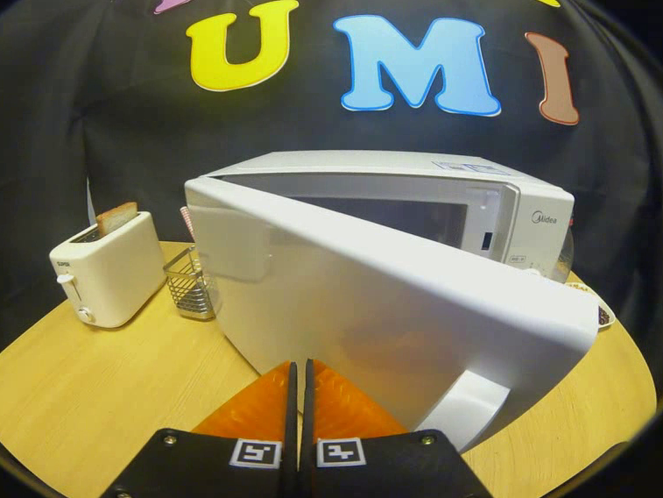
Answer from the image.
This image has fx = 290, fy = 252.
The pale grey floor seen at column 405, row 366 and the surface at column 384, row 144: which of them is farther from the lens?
pale grey floor not found

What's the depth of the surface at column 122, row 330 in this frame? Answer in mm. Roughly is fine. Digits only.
367

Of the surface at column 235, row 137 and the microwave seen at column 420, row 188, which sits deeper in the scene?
surface at column 235, row 137

